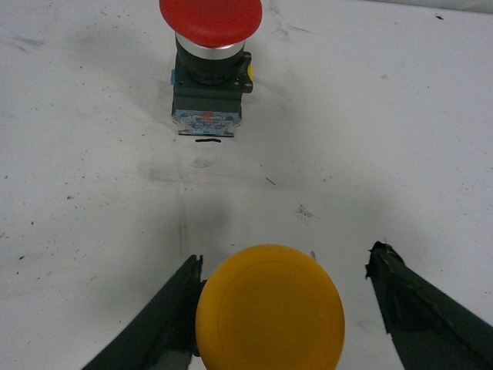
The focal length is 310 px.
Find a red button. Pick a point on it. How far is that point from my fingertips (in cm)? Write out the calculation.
Where the fingertips would meet: at (271, 257), depth ≈ 10.0 cm
Red button: at (212, 23), depth ≈ 11.4 cm
Forward = object depth - fingertip depth = 11.4 - 10.0 = 1.4 cm
Right of the fingertips ≈ -2.1 cm
Down from the fingertips ≈ -8.4 cm
Distance = √(forward² + right² + down²) = √(1.4² + (-2.1)² + (-8.4)²) = 8.8 cm
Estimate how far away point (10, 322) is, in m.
0.132
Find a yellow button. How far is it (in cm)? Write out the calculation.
Position in the image: (271, 315)
Edges: (197, 307), (342, 307)
Span in pixels = 342 - 197 = 145 px
Real span ≈ 3.7 cm
Distance from the camera = focal length · real span / span in pixels = 310 · 3.7 / 145 = 7.9 cm
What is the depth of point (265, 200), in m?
0.170
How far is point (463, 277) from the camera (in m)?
0.171
